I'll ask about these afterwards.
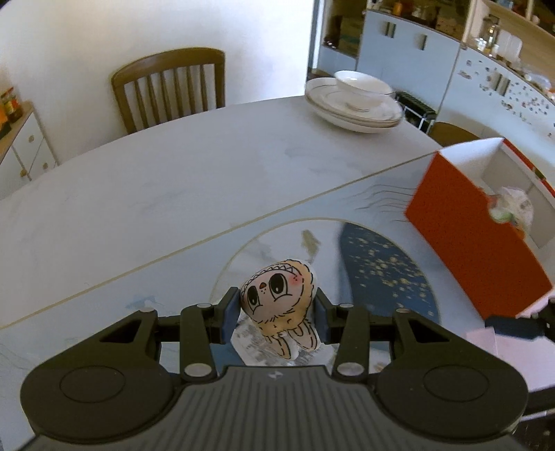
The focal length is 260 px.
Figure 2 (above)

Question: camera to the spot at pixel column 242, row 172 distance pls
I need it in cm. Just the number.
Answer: 35

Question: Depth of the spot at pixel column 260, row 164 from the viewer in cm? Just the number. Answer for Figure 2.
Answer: 36

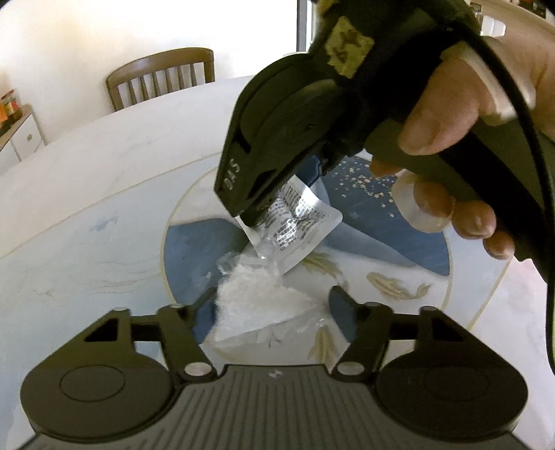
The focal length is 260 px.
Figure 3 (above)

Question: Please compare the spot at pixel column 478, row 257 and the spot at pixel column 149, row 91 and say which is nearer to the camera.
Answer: spot at pixel column 478, row 257

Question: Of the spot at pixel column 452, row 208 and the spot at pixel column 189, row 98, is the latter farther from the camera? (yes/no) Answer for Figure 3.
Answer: Yes

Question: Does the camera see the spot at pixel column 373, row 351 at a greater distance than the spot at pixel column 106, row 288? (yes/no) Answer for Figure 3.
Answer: No

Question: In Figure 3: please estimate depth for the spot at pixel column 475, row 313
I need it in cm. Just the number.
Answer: 16

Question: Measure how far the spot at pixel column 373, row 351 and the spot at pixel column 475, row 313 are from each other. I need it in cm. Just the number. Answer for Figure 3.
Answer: 16

